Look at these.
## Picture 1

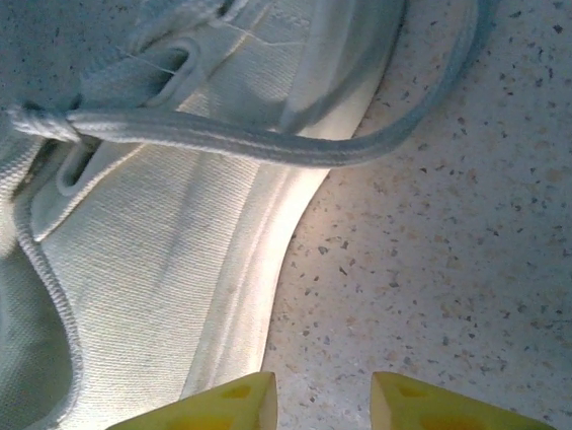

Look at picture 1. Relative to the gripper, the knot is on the left.
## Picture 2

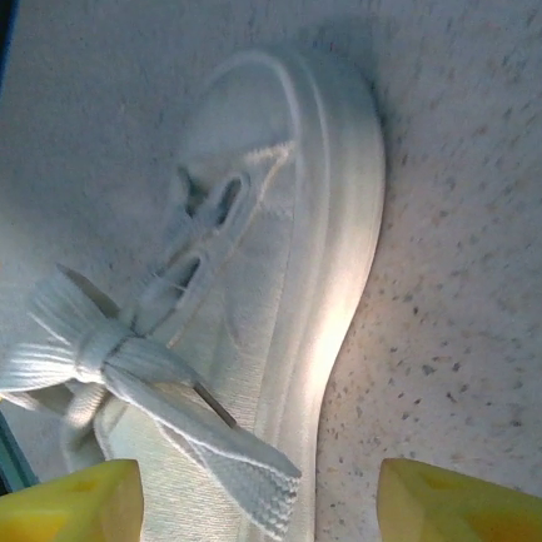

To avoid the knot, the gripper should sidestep right.
